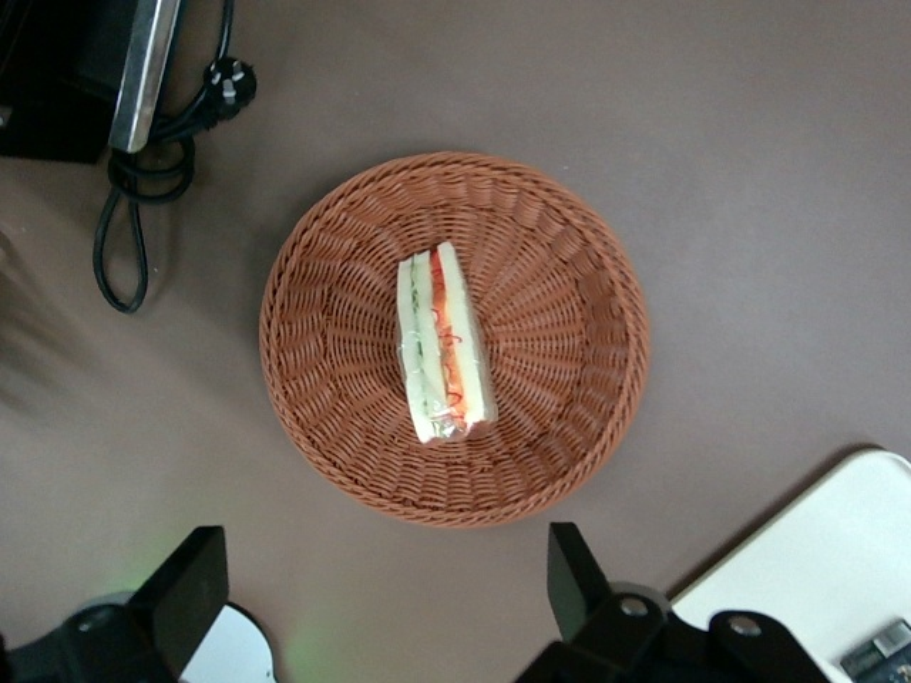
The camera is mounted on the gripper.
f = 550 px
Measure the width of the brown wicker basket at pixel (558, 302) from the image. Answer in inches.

about 11.4 inches

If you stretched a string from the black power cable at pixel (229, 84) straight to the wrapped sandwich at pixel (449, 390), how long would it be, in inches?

about 10.7 inches

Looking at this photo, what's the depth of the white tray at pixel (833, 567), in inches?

about 19.7 inches

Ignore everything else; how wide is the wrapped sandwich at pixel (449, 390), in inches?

about 2.2 inches

